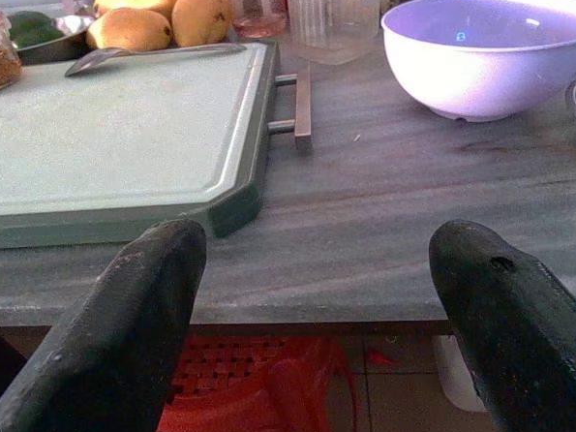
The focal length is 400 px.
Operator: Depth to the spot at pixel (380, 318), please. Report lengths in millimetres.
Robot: Around 178 mm.
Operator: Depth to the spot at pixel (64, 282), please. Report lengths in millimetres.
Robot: Around 203 mm.
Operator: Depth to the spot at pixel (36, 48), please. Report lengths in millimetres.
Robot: Around 465 mm.
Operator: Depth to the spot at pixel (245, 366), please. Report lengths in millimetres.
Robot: Around 444 mm.
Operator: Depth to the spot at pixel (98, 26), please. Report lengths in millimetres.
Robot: Around 459 mm.
